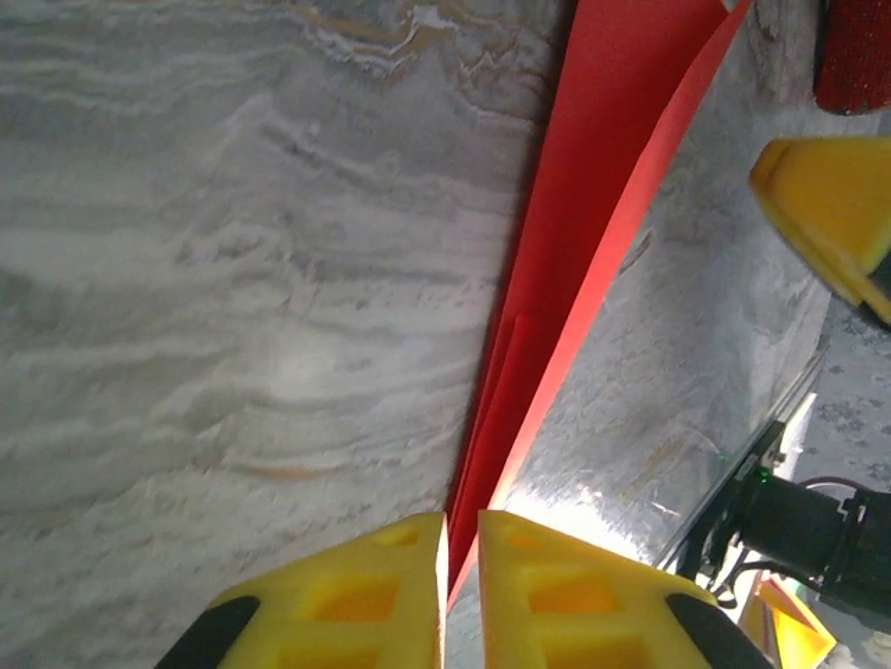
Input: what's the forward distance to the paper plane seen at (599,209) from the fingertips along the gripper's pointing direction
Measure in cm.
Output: The paper plane seen at (599,209) is 7.2 centimetres ahead.
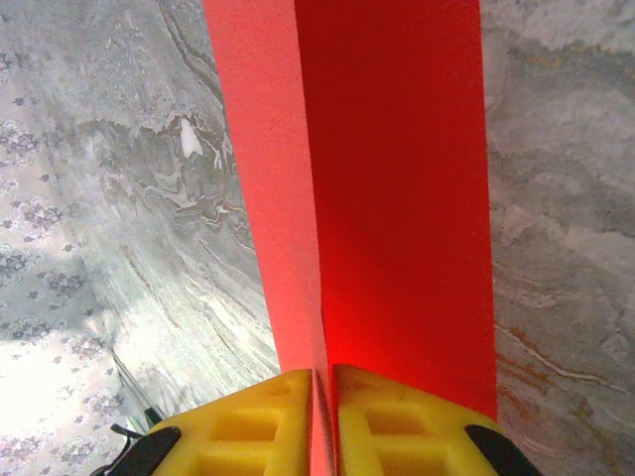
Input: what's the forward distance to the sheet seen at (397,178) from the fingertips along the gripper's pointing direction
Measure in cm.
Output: The sheet seen at (397,178) is 1.1 centimetres ahead.
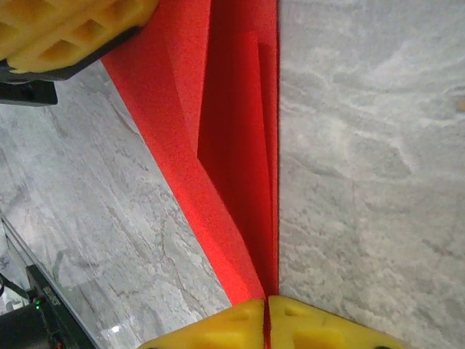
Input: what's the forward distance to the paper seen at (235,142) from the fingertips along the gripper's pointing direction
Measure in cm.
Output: The paper seen at (235,142) is 1.7 centimetres ahead.
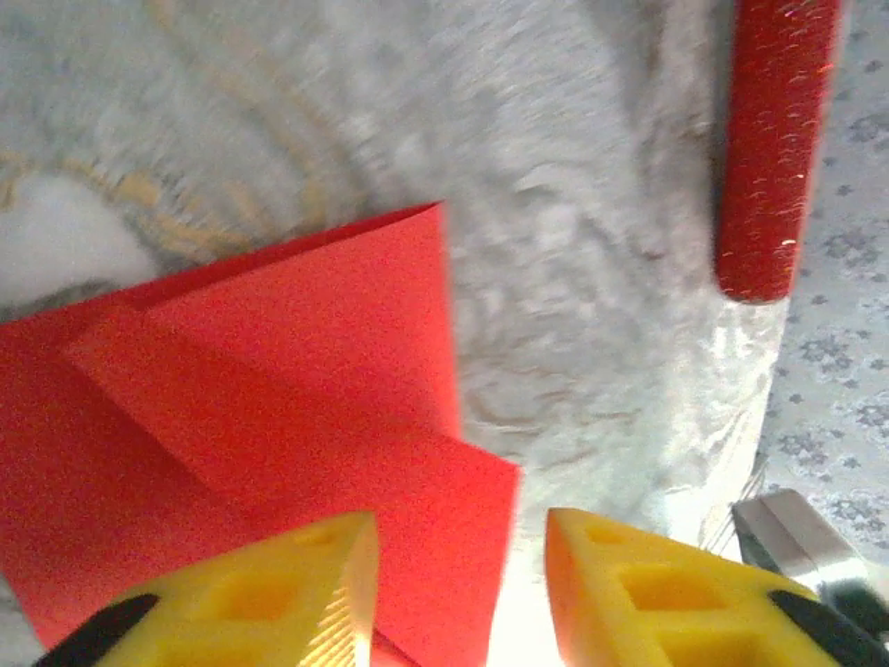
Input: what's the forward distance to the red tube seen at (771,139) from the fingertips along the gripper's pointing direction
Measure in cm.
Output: The red tube seen at (771,139) is 19.3 centimetres ahead.
